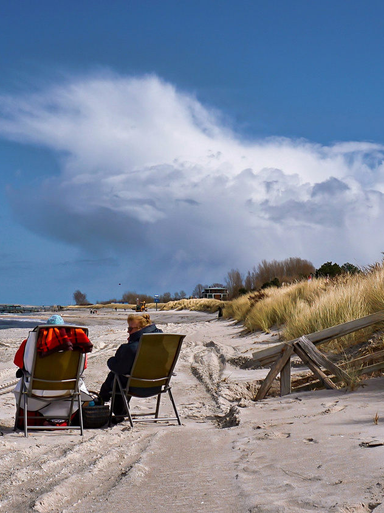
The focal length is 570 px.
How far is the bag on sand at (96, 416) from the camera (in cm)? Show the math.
Edges: (82, 416), (110, 416)
True size ≈ 33.1 cm
Size in the image = 110 - 82 = 28 px
Distance from the camera = focal length * true size / size in the image = 570 * 33.1 / 28 = 673.8 cm
